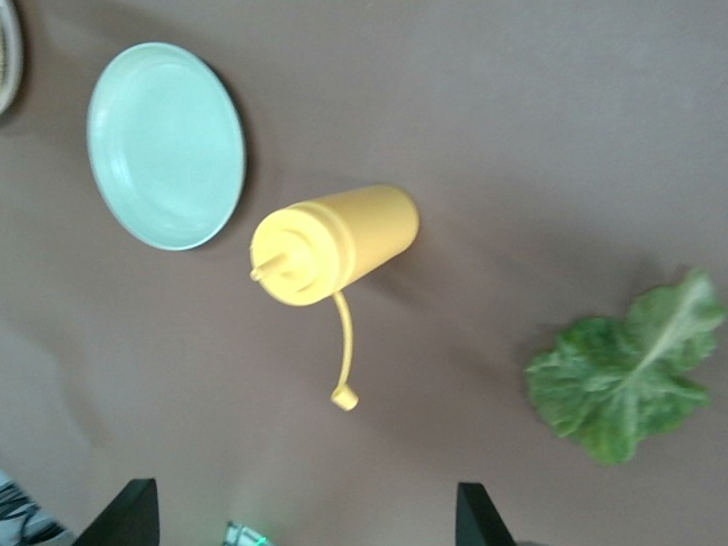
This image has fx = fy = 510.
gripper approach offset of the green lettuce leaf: 23 centimetres
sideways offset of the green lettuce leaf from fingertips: 22 centimetres to the right
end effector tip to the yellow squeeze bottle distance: 17 centimetres
